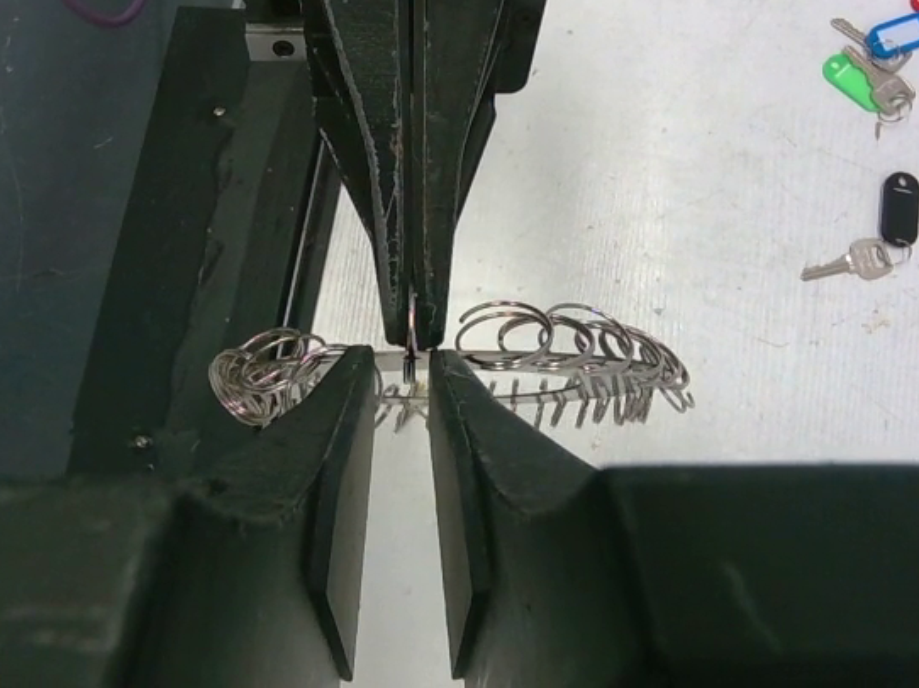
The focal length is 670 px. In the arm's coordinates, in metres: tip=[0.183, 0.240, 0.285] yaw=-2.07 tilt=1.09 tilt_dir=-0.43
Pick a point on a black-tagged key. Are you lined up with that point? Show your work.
Black-tagged key: pixel (899, 212)
Where the gripper would land if lowered vertically: (398, 362)
Gap right in the picture ≈ 0.272 m
Gap up in the picture ≈ 0.115 m
Picture right, in the arm's axes = (cos(yaw), sin(yaw)) = (cos(-2.07), sin(-2.07)) = (-0.479, -0.878)
Picture up, in the arm's axes = (-sin(yaw), cos(yaw)) = (0.878, -0.479)
Move = gap right · picture right + gap up · picture up = 0.272 · (-0.479, -0.878) + 0.115 · (0.878, -0.479) = (-0.029, -0.294) m
New position = tip + move = (0.183, 0.240) + (-0.029, -0.294) = (0.154, -0.054) m
Length of the move = √((-0.029)² + (-0.294)²) = 0.295 m
Lined up (within 0.02 m)? 0.295 ≥ 0.02, so no
